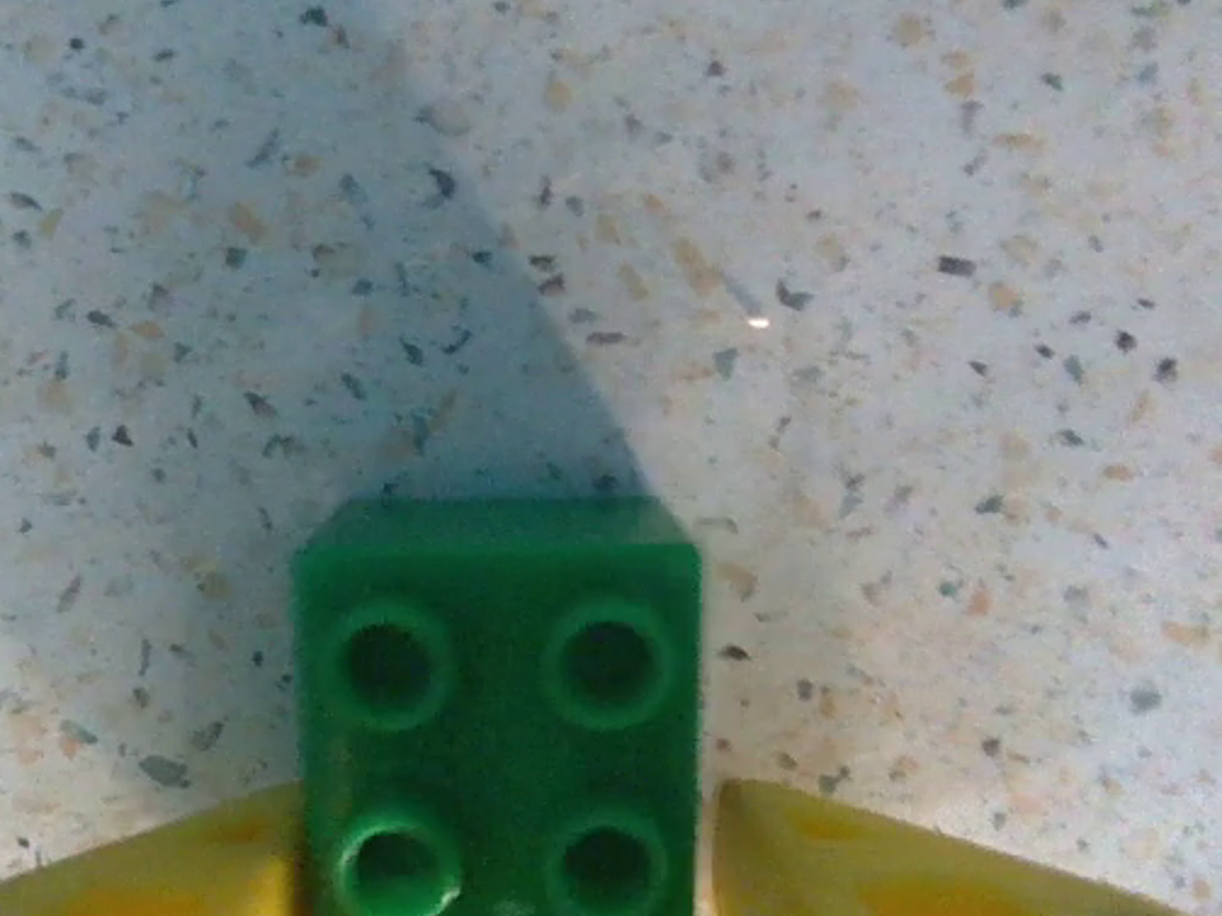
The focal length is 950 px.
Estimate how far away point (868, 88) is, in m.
0.085
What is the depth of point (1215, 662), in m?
0.095
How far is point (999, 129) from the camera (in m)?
0.086
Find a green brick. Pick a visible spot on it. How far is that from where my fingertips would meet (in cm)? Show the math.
Where the fingertips would meet: pixel (525, 829), depth ≈ 9.3 cm
Green brick: pixel (499, 649), depth ≈ 7.5 cm
Ahead = object depth - fingertip depth = 7.5 - 9.3 = -1.8 cm
Right of the fingertips ≈ -0.2 cm
Down from the fingertips ≈ -2.1 cm
Straight-line distance = √(ahead² + right² + down²) = √((-1.8)² + (-0.2)² + (-2.1)²) = 2.8 cm
